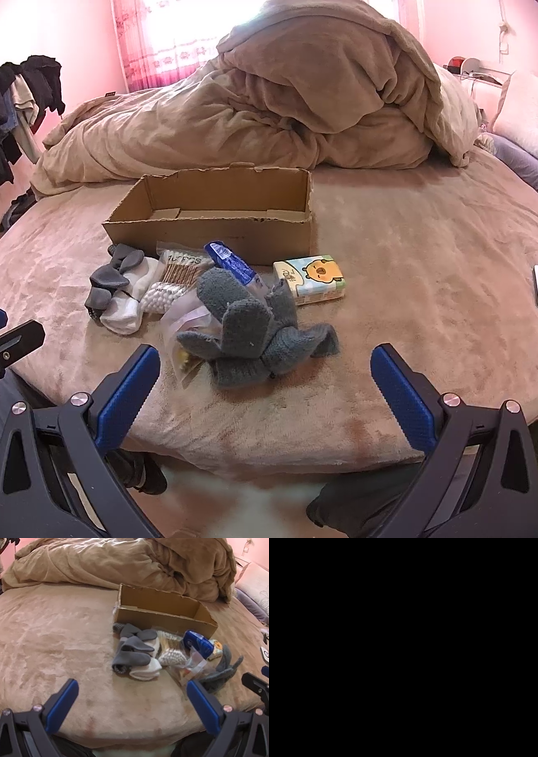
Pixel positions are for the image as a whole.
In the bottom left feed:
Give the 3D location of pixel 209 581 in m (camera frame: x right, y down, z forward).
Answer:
(0.356, -0.309, 0.484)

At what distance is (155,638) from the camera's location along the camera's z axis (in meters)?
0.23

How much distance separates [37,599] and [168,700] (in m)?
0.50

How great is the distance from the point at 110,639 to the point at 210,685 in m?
0.22

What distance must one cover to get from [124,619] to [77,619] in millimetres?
130

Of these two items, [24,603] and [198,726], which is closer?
[198,726]

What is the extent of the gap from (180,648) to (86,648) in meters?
0.18

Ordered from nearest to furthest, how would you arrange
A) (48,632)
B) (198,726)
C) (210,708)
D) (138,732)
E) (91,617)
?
(210,708) → (138,732) → (198,726) → (48,632) → (91,617)

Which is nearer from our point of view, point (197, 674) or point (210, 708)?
point (210, 708)

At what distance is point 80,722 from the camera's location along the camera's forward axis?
0.542 feet

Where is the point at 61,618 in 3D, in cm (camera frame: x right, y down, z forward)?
(-18.9, -7.4, 29.2)

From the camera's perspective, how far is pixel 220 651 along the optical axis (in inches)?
10.86

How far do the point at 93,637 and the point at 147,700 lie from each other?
166mm

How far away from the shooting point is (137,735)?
0.584 ft

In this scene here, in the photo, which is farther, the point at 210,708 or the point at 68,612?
the point at 68,612

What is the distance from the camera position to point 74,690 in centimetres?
9.9

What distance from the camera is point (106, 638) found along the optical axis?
0.27 meters

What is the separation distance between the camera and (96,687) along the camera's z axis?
202 millimetres

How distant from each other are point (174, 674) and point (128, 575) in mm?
367

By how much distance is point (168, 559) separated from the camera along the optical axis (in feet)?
1.38

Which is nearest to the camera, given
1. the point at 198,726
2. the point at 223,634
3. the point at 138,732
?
the point at 138,732

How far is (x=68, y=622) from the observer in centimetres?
28.2

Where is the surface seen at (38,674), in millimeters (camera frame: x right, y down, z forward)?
(-176, 50, 188)
